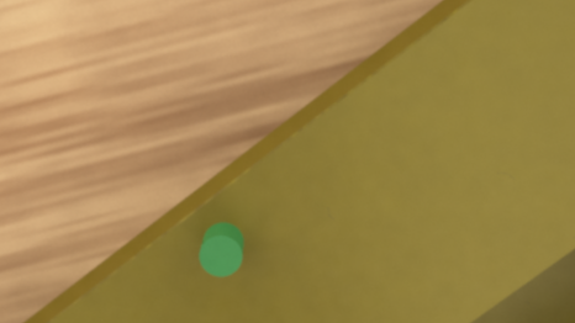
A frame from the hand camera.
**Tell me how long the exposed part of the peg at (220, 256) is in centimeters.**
1.1 cm.

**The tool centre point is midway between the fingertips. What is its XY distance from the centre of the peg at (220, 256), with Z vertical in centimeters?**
4.5 cm.

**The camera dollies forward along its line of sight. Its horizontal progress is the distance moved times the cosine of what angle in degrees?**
79°.

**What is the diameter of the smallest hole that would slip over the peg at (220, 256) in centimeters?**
1.0 cm.

